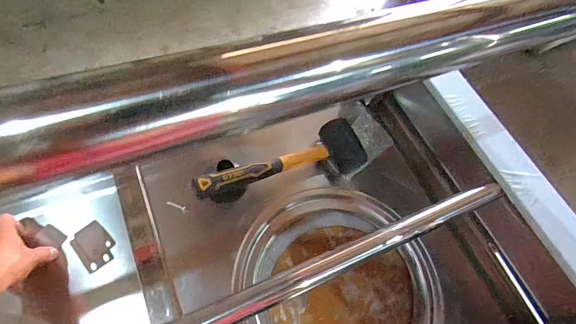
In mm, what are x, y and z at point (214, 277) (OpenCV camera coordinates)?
(-115, 182, 544)

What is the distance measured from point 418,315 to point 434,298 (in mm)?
41

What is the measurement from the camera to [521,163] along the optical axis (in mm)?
508

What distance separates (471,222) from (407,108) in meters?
0.288

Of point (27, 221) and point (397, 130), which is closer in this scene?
point (27, 221)

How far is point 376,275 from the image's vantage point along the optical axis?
0.626 meters

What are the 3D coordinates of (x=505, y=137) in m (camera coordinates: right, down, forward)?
(0.329, -0.037, 0.526)

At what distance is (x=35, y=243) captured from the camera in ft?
1.695

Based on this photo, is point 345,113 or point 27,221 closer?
point 27,221

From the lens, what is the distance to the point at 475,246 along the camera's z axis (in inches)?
26.43

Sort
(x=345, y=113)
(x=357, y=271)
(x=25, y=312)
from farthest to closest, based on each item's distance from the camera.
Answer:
(x=345, y=113) → (x=357, y=271) → (x=25, y=312)

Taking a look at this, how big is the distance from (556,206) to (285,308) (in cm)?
42.8

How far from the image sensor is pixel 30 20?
1.908m

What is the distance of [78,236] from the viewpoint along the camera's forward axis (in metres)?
0.530

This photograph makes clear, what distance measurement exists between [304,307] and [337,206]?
0.187m

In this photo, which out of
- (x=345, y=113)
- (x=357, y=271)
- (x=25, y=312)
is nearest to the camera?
(x=25, y=312)

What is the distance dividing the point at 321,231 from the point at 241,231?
145mm

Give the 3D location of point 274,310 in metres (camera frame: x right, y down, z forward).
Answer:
(-0.021, 0.245, 0.569)

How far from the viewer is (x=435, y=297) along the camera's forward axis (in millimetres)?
601

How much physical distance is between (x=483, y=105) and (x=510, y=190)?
0.453 ft

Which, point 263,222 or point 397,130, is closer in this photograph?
point 263,222

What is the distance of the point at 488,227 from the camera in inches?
25.85

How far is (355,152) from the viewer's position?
64.9cm
